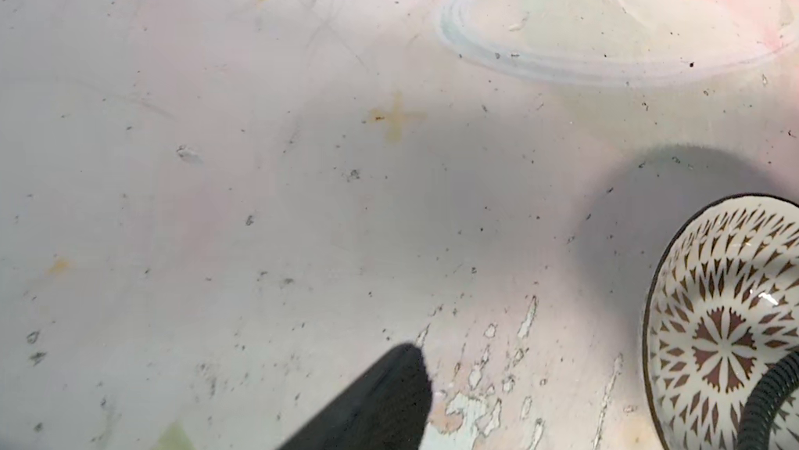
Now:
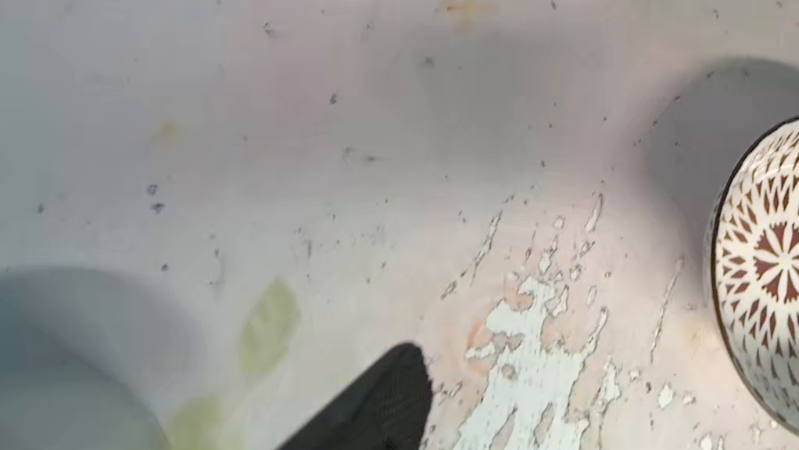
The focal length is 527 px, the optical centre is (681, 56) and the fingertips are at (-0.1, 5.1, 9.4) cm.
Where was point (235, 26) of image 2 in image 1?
[144, 152]
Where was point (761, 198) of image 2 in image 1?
[696, 284]
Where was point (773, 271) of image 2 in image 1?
[713, 360]
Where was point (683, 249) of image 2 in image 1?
[621, 346]
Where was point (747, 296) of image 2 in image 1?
[687, 389]
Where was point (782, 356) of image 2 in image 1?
out of view
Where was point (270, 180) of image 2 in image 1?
[172, 314]
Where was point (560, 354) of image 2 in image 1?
out of view
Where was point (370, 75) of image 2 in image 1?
[291, 192]
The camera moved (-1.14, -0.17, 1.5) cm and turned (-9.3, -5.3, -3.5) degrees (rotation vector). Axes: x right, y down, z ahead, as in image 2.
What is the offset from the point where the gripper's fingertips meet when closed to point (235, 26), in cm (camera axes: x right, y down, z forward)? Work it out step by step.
Same point in image 1: (144, 152)
Lens distortion: small
Corrected for the turn = (144, 152) rotated by (9.3, 5.3, 3.5) degrees = (238, 33)
Parallax in y = 33 - 26 = 7 px, too small to triangulate
Depth ~ 21.3 cm
Right of the camera = (x - centre x) * depth / focal length = (235 - 681) * 21.3 / 527 = -18.0 cm
Down from the camera = (y - centre y) * depth / focal length = (26 - 56) * 21.3 / 527 = -1.2 cm
From the fingertips = (right, down, depth) - fingertips = (-18.0, -1.2, 21.3) - (-0.1, 5.1, 9.4) = (-17.9, -6.3, 11.9) cm
Would closing now pinch that exact spot? no
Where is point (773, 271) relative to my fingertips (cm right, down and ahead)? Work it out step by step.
Same point in image 1: (713, 360)
Lens distortion: small, but non-square pixels can throw off triangulation
Depth ~ 24.5 cm
Right of the camera ~ 4.3 cm
Down from the camera ~ 9.3 cm
From the fingertips = (right, down, depth) - fingertips = (4.3, 9.3, 24.5) - (-0.1, 5.1, 9.4) = (4.4, 4.2, 15.1) cm
Would closing now pinch that exact spot? no
